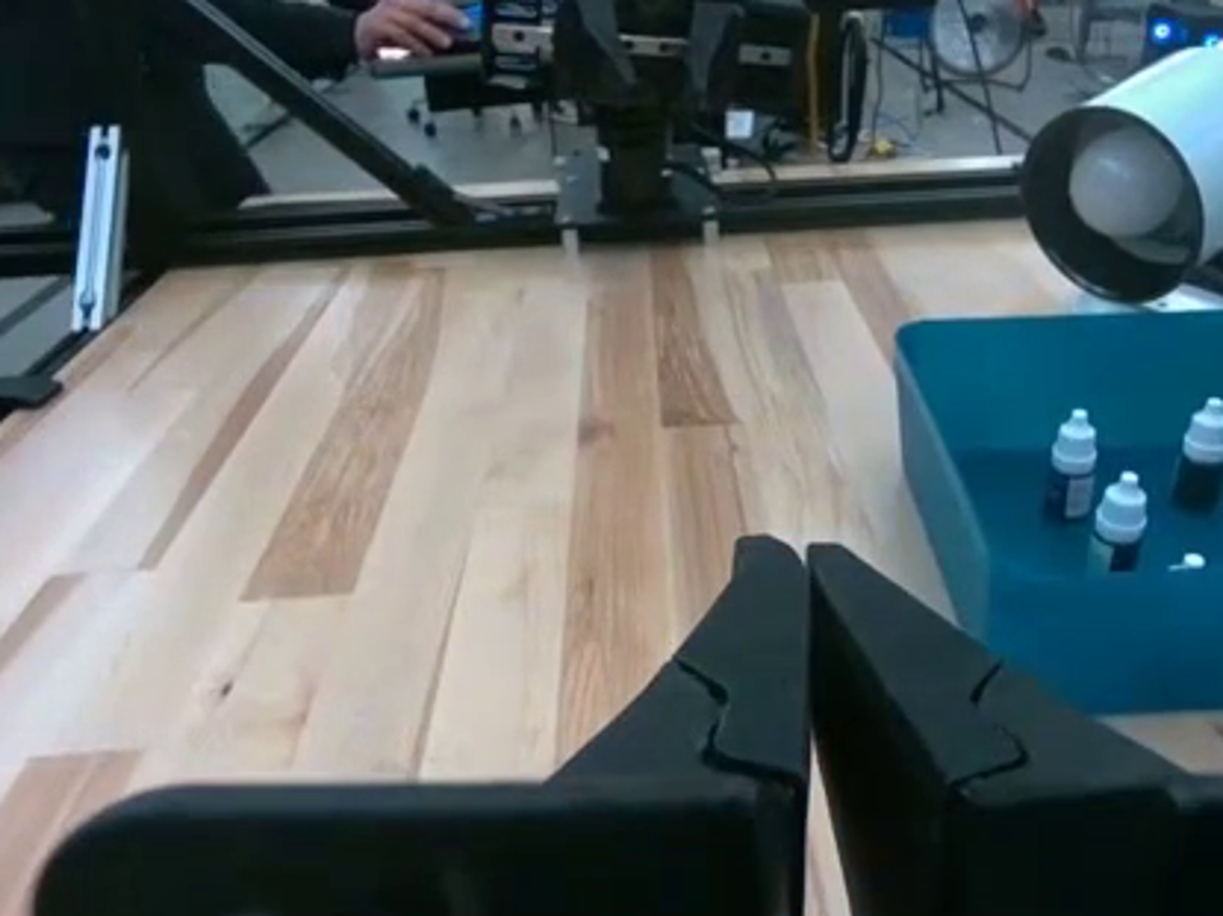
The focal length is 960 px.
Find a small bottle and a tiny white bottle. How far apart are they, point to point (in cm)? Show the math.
Small bottle: at (1209, 434), depth ≈ 39.9 cm
Tiny white bottle: at (1071, 460), depth ≈ 40.0 cm
Offset across the image ≈ 5.9 cm
Depth offset = 40.0 - 39.9 = 0.1 cm
Total distance = sqrt(offset across the image^2 + depth offset^2) = sqrt(5.9^2 + 0.1^2) = 5.9 cm
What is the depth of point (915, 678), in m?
0.07
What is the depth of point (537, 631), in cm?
36.6
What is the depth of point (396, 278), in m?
0.69
